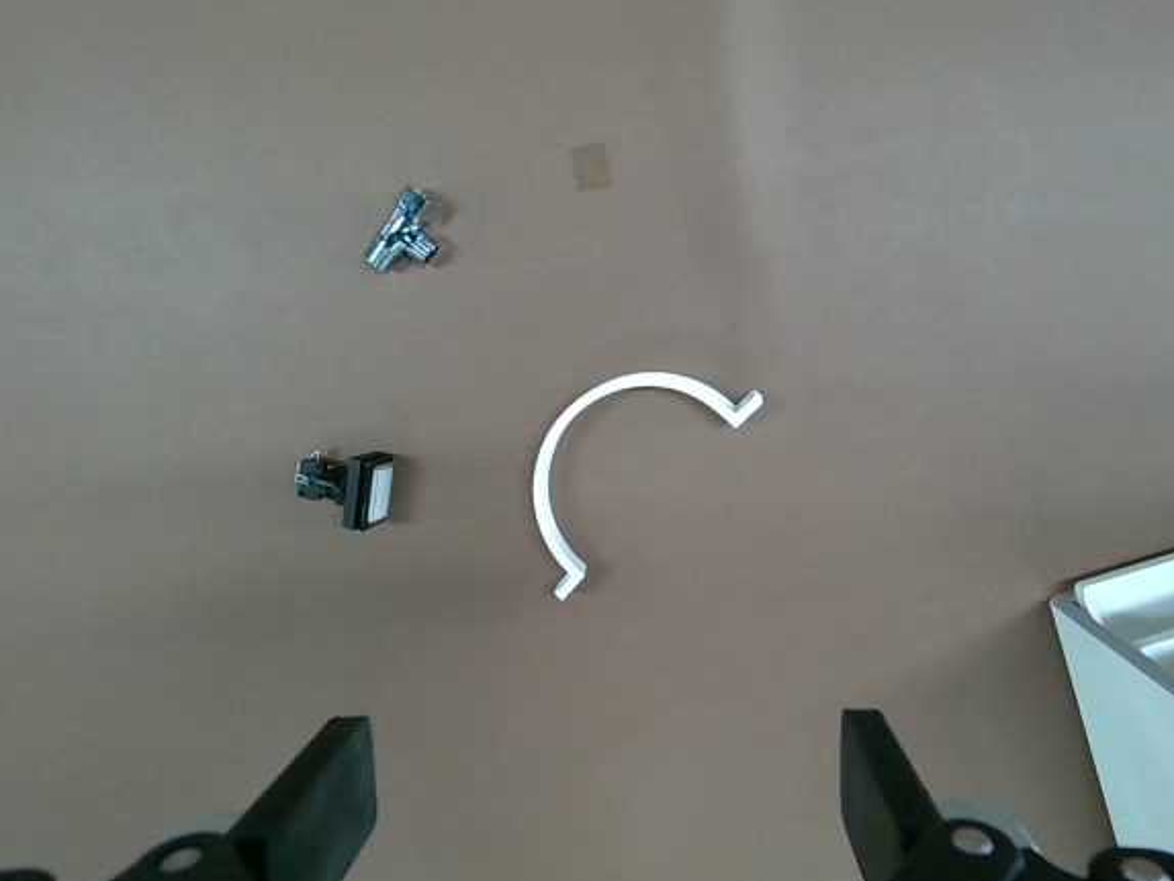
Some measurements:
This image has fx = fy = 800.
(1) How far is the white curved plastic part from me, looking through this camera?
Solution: The depth is 0.540 meters.
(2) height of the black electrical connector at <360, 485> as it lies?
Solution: I'd say 0.029 meters.
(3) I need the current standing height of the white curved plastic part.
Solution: I'd say 0.017 meters.
